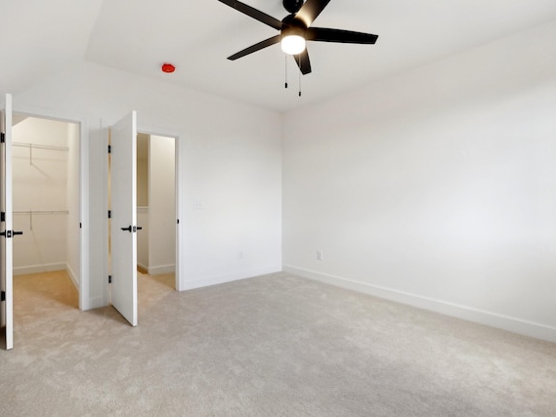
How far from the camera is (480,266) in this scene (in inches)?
111

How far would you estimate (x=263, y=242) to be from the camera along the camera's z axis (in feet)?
15.4

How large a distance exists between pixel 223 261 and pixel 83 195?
190 cm

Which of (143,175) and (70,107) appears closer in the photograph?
(70,107)

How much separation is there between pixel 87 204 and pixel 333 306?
2.86 metres

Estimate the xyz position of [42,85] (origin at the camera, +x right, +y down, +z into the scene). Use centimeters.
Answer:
(-228, -119, 289)

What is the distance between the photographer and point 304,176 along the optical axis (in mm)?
4558

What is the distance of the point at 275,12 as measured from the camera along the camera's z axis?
2313mm

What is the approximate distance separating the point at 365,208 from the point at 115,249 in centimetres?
294

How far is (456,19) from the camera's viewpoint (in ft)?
7.86

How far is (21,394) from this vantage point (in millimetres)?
1742

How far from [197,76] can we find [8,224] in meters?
2.37

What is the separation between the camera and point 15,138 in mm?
4711

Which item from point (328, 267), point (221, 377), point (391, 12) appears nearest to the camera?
point (221, 377)

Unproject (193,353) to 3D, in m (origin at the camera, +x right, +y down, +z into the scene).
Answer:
(-0.63, 1.08, 2.23)

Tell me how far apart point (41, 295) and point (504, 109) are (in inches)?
211

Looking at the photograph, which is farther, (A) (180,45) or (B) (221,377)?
(A) (180,45)

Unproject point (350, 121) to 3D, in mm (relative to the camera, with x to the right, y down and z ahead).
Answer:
(953, -1145, 3924)

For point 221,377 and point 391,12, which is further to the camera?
point 391,12

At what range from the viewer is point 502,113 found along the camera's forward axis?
2.68 metres

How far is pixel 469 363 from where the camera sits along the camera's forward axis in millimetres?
2093

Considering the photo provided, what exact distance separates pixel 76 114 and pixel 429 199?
379 cm

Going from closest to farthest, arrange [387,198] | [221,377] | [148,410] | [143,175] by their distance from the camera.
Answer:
[148,410] → [221,377] → [387,198] → [143,175]
